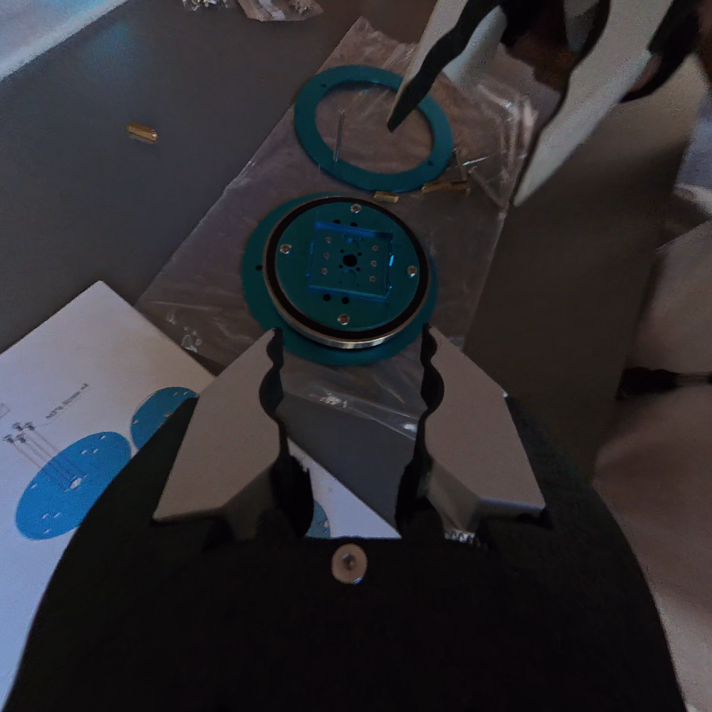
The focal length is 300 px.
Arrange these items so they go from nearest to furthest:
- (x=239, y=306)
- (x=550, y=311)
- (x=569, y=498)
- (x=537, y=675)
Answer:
(x=537, y=675)
(x=569, y=498)
(x=239, y=306)
(x=550, y=311)

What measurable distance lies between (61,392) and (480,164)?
11.85 inches

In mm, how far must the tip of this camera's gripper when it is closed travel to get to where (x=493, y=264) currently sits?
117

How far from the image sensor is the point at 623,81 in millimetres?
123

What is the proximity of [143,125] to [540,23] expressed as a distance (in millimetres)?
247

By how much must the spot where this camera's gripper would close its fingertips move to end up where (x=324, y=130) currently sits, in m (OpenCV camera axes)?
(-0.023, -0.149, 0.064)

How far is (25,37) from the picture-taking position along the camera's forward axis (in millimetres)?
195

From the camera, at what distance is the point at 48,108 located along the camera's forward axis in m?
0.188

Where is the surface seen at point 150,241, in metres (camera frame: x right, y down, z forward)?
(-0.120, -0.067, 0.174)

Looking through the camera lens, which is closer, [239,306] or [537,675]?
[537,675]

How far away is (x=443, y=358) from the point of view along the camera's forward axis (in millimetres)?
109

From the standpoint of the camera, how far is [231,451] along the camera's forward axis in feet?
0.241

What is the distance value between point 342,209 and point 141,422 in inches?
6.16

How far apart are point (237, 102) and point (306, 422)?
0.751 feet

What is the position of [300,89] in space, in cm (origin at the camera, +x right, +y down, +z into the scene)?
(-4.2, -20.0, 22.4)

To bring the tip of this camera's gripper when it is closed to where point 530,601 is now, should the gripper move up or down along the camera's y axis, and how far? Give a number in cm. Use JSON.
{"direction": "down", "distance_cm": 5.2}

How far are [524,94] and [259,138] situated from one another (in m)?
0.233

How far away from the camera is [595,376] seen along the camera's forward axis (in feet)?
0.624

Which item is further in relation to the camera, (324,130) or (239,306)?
(324,130)

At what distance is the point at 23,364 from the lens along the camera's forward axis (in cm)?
14.7

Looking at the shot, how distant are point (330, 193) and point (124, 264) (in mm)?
132

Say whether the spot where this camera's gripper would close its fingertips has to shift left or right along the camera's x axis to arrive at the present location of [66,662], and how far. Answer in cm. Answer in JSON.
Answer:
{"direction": "left", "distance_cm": 4.1}

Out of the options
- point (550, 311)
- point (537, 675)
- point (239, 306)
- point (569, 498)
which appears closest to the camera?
point (537, 675)

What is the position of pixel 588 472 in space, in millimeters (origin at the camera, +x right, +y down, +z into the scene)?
(133, 67, 171)

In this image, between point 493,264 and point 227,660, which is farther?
point 493,264

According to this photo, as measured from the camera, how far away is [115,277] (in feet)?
0.542

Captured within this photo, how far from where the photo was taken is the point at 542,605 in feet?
0.148
